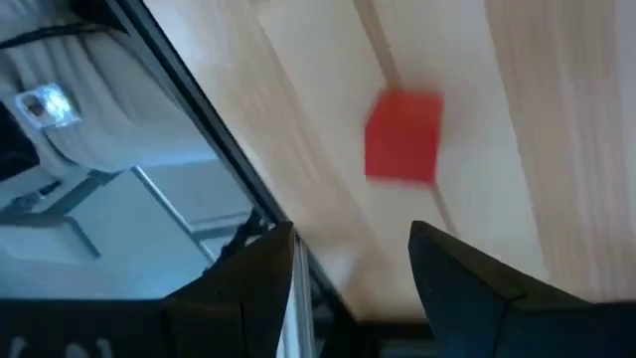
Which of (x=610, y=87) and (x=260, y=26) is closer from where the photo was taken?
(x=610, y=87)

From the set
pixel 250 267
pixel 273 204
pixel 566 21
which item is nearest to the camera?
pixel 250 267

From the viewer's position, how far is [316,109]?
161 mm

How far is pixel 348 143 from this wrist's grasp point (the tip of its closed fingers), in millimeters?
70

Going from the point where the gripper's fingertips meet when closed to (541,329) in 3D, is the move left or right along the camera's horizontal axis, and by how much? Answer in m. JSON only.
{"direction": "right", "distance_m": 0.024}

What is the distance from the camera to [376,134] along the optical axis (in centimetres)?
12.6

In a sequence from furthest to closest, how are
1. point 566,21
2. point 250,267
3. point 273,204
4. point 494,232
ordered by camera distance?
point 273,204 > point 494,232 > point 566,21 > point 250,267

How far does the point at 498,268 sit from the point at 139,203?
1.326 m

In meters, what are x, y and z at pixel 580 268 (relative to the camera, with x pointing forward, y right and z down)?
(0.169, 0.137, 0.046)

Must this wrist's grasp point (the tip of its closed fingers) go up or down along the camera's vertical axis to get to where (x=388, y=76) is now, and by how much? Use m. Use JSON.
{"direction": "up", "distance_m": 0.064}

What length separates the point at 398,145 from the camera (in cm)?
12.6

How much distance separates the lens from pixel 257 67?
0.157 meters

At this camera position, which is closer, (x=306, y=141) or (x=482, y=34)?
(x=482, y=34)

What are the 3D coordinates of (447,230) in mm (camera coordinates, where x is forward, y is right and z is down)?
(182, 71, 28)

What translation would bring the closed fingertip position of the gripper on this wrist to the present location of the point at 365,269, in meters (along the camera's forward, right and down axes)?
(0.120, 0.020, 0.045)

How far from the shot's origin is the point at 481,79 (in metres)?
0.128

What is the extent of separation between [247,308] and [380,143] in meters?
0.086

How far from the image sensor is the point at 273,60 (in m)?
0.153

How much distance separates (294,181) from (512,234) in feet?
0.407

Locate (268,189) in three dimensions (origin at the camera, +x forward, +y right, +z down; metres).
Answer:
(0.210, -0.034, 0.005)

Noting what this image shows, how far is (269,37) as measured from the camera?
0.146m

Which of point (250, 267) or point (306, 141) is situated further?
point (306, 141)

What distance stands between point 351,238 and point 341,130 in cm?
8.0

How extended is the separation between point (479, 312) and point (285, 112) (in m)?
0.131

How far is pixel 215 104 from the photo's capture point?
18.1cm

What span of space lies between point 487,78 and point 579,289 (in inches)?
5.43

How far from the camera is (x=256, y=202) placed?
217 millimetres
